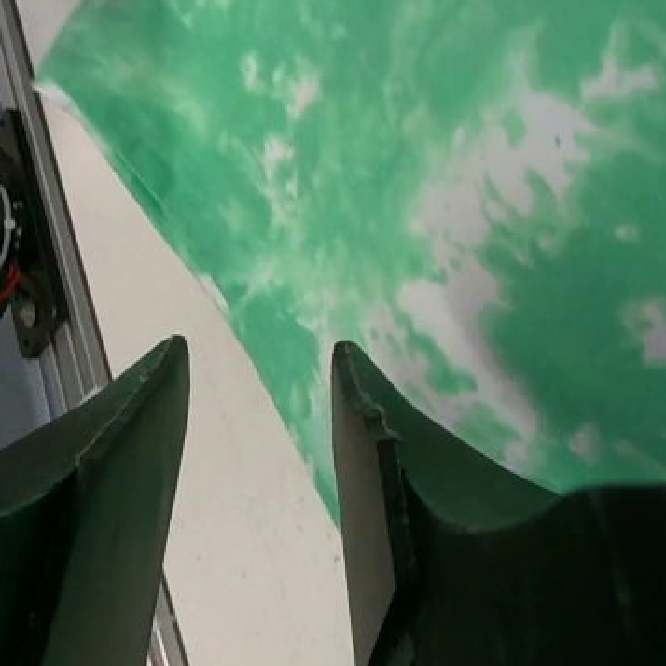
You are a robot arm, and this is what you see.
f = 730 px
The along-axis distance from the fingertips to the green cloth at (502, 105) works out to 61 mm.
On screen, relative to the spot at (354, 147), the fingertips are lower.
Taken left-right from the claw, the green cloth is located 57 mm to the right.
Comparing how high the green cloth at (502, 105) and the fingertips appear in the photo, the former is higher.
